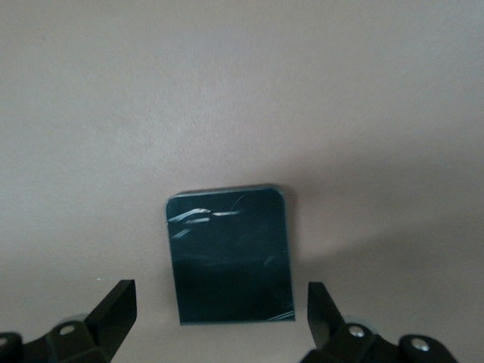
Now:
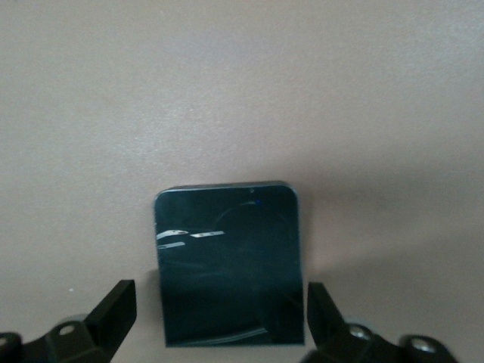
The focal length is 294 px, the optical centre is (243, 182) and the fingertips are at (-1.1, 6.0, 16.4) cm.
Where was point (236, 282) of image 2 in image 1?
[236, 270]
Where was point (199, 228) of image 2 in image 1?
[203, 226]
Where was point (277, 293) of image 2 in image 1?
[270, 278]
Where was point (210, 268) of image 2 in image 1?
[214, 258]
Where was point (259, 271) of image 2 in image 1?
[254, 260]
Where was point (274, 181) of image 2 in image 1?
[266, 184]
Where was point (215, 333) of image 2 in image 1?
[221, 313]
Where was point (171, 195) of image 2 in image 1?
[179, 200]
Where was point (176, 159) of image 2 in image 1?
[182, 167]
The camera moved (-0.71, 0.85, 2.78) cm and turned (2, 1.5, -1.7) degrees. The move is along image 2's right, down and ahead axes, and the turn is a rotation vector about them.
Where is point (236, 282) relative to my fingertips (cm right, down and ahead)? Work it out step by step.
Match in image 1: (236, 270)
Lens distortion: small, but there's too little parallax to triangulate reliably
Estimated depth ≈ 14.6 cm
Right of the camera = (x − centre x) × depth / focal length = (236 − 243) × 14.6 / 294 = -0.3 cm
Down from the camera = (y − centre y) × depth / focal length = (282 − 182) × 14.6 / 294 = 5.0 cm
Offset = (right, down, depth) − fingertips = (-0.3, 5.0, 14.6) − (-1.1, 6.0, 16.4) = (0.8, -1.0, -1.8) cm
Would closing now pinch that exact spot? maybe
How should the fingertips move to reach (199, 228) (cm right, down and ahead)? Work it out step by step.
Match in image 1: (203, 226)
Lens distortion: small
With the camera's turn undone = (203, 226) rotated by (-2, -1.5, 1.7) degrees = (193, 235)
Shift in y = 235 − 228 = 7 px, too small to triangulate
Estimated depth ≈ 14.6 cm
Right of the camera = (x − centre x) × depth / focal length = (199 − 243) × 14.6 / 294 = -2.2 cm
Down from the camera = (y − centre y) × depth / focal length = (228 − 182) × 14.6 / 294 = 2.3 cm
Offset = (right, down, depth) − fingertips = (-2.2, 2.3, 14.6) − (-1.1, 6.0, 16.4) = (-1.1, -3.7, -1.8) cm
Would closing now pinch that exact spot? no
